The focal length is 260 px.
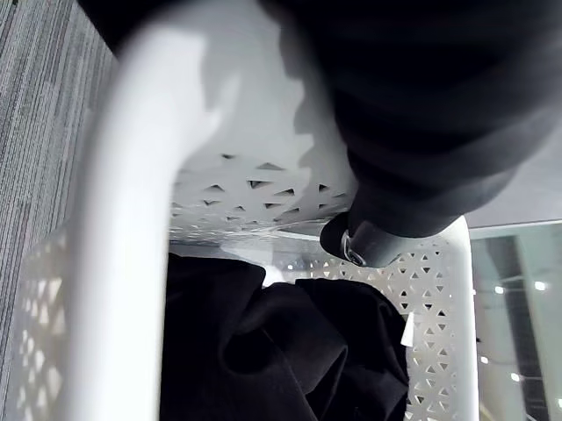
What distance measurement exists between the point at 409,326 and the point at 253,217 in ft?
0.541

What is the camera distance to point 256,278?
13.3cm

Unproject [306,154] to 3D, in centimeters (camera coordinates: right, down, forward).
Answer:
(0.5, -1.9, 7.7)

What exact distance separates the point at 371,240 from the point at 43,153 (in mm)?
752

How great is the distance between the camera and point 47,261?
0.084 metres

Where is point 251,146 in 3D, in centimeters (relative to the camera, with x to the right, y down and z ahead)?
(-0.9, -1.9, 6.9)

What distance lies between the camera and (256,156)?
7.2 centimetres

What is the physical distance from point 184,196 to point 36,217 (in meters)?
0.679

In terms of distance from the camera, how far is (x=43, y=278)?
0.085 metres

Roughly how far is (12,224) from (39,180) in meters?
0.105

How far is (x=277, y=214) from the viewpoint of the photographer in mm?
120

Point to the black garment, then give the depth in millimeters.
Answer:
[281, 351], 116 millimeters

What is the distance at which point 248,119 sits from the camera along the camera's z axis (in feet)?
0.209

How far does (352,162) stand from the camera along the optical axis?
74 millimetres

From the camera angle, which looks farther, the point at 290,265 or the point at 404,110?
the point at 290,265

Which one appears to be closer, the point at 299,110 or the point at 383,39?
the point at 383,39

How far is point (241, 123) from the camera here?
6.4 centimetres
